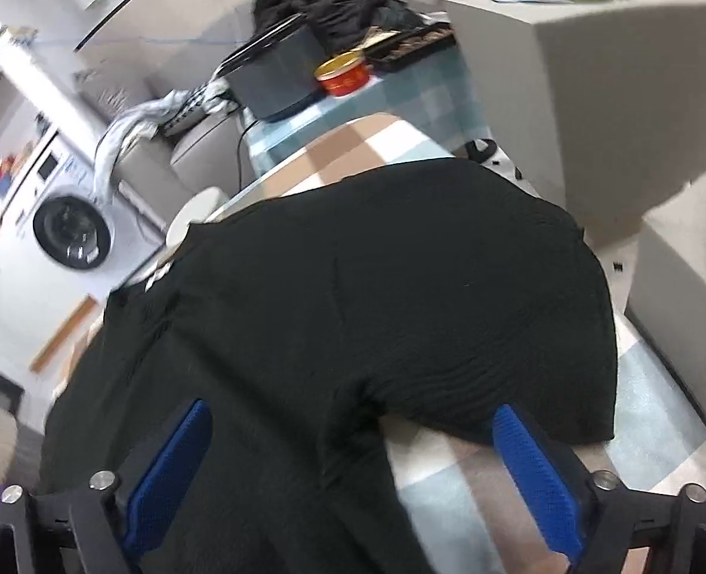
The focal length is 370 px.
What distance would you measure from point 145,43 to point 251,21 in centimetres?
74.2

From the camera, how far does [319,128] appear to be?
0.93 meters

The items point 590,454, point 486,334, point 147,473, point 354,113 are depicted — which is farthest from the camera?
point 354,113

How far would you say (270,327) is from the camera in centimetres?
29.0

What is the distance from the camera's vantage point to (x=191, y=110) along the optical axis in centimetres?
160.1

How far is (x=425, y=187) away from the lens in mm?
303

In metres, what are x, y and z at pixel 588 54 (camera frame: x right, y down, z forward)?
(0.366, -0.371, 0.400)

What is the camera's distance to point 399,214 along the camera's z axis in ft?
0.98

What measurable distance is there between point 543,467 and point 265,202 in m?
0.41

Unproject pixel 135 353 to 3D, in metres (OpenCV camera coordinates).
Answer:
(-0.281, 0.083, 0.407)

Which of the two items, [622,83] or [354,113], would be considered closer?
[622,83]

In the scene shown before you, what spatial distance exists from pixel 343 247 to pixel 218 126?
61.02 inches

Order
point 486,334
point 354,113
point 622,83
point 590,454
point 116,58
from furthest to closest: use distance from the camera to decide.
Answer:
point 116,58 → point 354,113 → point 622,83 → point 486,334 → point 590,454

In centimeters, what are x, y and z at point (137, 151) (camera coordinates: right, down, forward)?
(-103.6, -67.0, 146.8)

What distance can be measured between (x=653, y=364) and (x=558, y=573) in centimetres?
12.1

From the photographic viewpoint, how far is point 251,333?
0.30 meters

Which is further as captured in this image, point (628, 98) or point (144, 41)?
point (144, 41)

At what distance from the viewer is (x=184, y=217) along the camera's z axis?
5.072ft

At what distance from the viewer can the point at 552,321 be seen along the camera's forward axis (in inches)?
7.04

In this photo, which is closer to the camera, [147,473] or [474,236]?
[147,473]

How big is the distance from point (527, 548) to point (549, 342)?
0.11 m

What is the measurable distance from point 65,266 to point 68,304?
20.15 inches

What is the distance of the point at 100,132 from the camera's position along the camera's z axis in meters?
1.61
